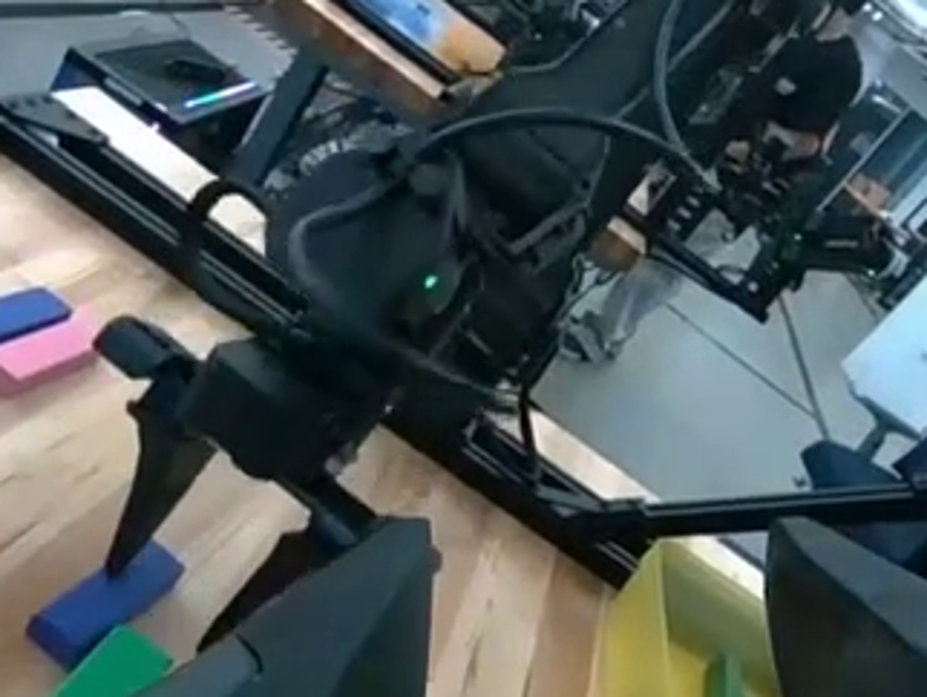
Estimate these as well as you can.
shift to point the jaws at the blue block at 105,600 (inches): 7.8 to the left, 6.7 down
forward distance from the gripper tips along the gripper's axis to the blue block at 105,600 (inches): 10.4
